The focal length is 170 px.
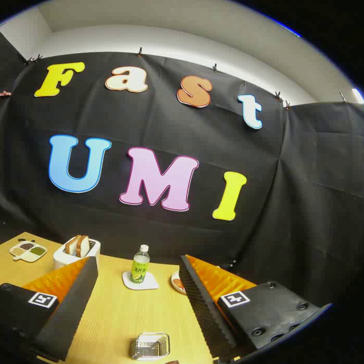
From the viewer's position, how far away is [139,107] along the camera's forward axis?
2.589 ft

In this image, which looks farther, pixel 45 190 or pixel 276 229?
pixel 276 229

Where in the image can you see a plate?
[177,282]

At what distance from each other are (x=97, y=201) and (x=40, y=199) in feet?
1.16

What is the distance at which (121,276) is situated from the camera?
58.7 cm

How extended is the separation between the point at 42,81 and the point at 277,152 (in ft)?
5.30

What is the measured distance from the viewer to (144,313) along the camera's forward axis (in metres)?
0.39

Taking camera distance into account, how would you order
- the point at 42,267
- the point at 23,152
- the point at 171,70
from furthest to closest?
the point at 171,70 → the point at 23,152 → the point at 42,267

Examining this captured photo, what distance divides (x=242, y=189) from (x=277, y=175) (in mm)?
291

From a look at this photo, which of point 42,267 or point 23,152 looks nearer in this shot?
point 42,267

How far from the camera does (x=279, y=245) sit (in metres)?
0.86

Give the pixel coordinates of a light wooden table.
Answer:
[116,318]

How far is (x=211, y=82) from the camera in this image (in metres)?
0.87

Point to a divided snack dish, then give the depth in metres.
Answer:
(28,251), 0.499 metres

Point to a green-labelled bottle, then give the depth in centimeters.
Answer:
(140,265), 54.4 centimeters

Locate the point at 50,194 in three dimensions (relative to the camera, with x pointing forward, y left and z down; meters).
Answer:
(0.713, 0.696, 0.071)

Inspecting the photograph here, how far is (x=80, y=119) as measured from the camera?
72.1cm

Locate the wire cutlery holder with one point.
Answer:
[150, 345]

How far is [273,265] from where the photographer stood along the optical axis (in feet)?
2.73

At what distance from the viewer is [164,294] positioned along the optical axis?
527mm

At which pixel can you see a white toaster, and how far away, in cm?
(63,259), 39.5 cm

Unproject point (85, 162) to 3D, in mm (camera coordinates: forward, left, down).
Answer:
(749, 473, -117)

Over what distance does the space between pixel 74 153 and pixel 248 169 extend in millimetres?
954
